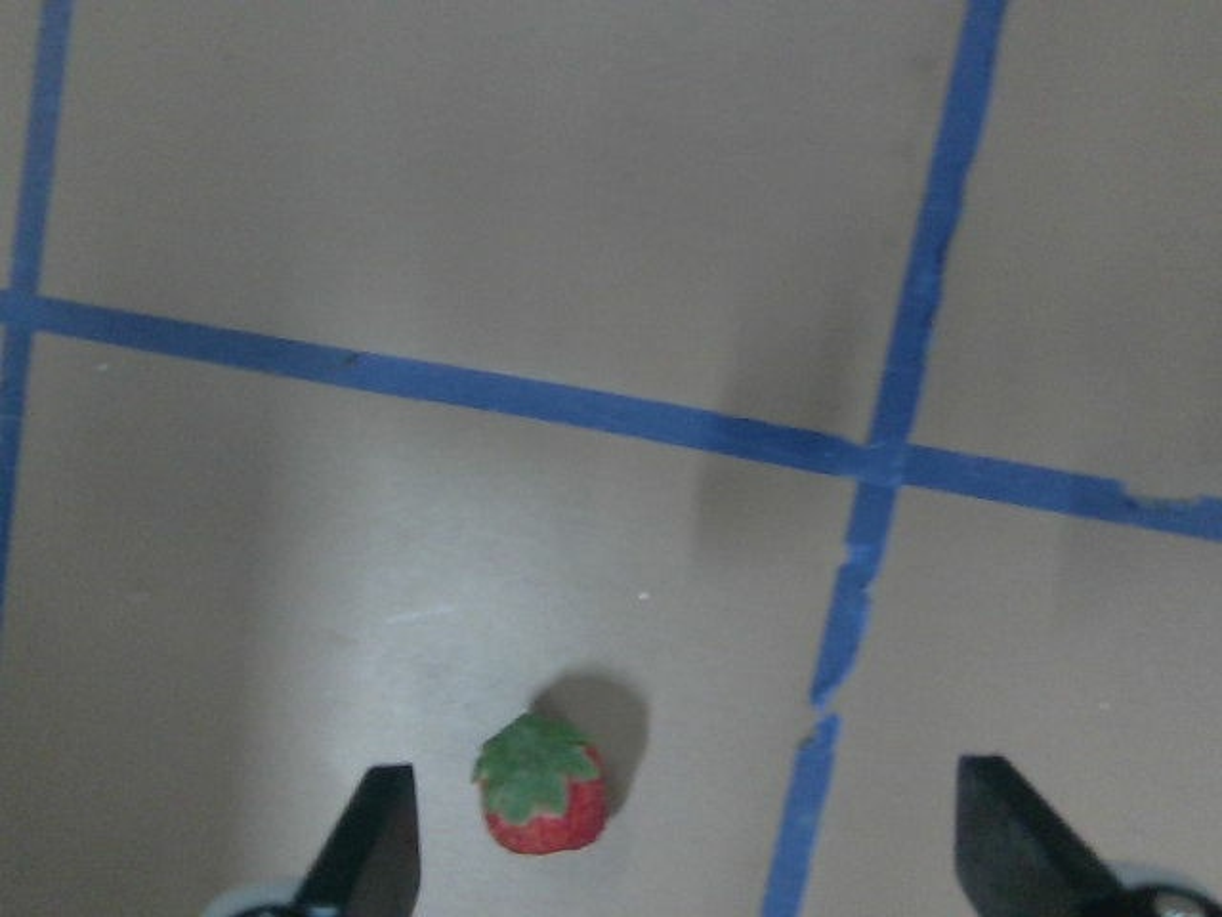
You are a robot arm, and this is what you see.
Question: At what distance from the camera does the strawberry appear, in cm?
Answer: About 20.6 centimeters.

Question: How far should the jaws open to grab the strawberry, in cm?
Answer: About 3.0 centimeters.

